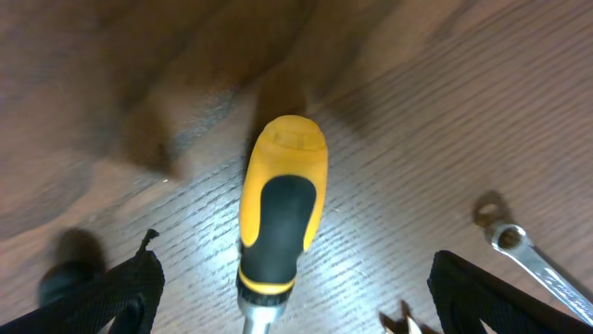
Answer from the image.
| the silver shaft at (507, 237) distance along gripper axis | 4.0 cm. |
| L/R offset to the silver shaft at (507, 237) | Right 9.8 cm. |
